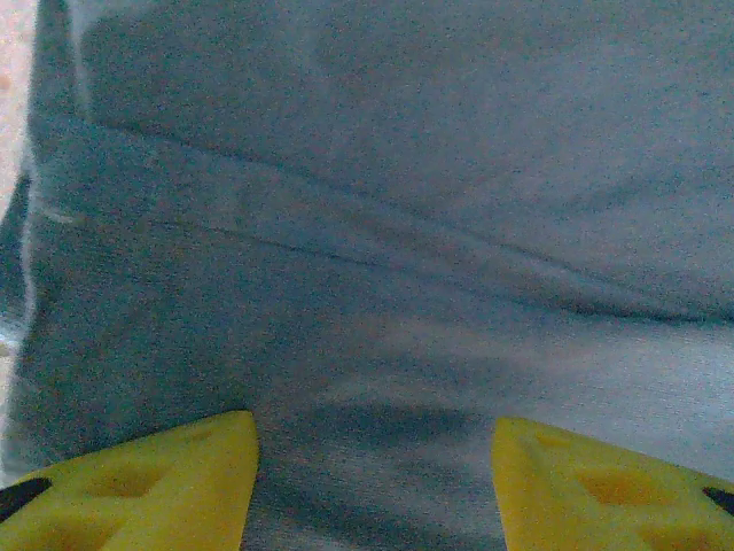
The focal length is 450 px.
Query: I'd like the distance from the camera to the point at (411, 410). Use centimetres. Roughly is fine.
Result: 10 centimetres.
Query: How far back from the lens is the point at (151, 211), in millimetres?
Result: 86 millimetres.
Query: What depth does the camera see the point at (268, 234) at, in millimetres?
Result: 93 millimetres.
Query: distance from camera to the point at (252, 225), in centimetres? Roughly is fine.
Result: 9 centimetres.
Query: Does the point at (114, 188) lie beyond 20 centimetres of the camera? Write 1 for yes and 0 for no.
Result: 0
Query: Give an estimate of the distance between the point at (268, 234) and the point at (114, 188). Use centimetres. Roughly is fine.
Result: 3 centimetres.
